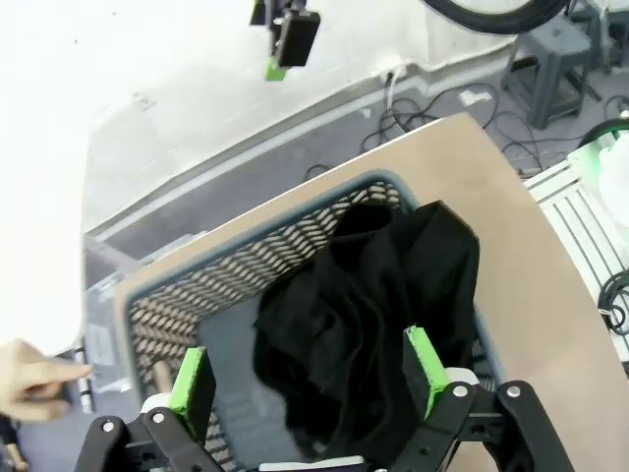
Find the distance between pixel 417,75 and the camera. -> around 1536 mm
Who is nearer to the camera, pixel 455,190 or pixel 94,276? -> pixel 455,190
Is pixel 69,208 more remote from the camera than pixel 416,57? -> no
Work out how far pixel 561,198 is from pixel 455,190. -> around 258 mm
